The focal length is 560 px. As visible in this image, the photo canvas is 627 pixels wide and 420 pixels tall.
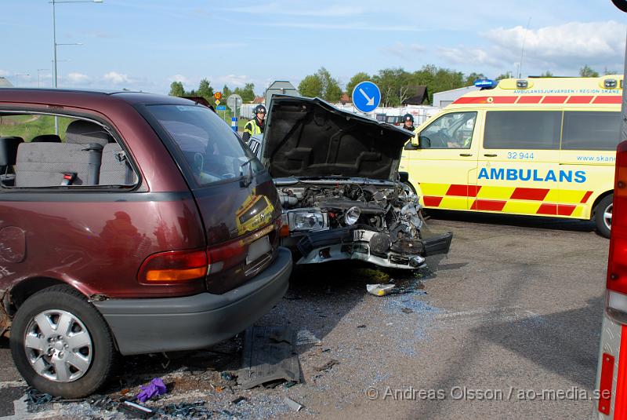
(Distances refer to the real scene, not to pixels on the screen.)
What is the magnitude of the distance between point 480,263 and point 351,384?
3768 mm

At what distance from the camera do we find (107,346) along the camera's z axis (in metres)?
3.25

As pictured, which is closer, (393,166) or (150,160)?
(150,160)

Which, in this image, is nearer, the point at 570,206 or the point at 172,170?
the point at 172,170

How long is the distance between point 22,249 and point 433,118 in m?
7.50

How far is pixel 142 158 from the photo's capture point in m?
3.23

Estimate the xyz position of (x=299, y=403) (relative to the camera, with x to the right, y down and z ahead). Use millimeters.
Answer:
(-85, 1192, 3447)

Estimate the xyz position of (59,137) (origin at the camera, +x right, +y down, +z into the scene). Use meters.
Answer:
(-1.83, -0.52, 4.04)

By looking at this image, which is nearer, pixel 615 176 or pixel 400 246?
pixel 615 176

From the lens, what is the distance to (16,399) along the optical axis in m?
3.43

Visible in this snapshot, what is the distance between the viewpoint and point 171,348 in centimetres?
320

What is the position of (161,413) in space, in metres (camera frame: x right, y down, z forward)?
(-0.90, 1.20, 3.30)

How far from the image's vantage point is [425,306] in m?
5.32

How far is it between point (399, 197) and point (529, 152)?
3.44 m

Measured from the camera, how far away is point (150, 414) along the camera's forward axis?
10.7 ft

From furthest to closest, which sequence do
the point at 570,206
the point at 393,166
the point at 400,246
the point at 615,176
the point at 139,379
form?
the point at 570,206
the point at 393,166
the point at 400,246
the point at 139,379
the point at 615,176

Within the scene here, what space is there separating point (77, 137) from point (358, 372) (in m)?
2.47

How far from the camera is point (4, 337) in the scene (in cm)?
406

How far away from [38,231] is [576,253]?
6758 mm

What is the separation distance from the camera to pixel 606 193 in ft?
27.5

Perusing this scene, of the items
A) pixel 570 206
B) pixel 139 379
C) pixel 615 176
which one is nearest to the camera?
pixel 615 176

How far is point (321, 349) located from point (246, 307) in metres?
1.05

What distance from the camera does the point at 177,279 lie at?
3158 mm
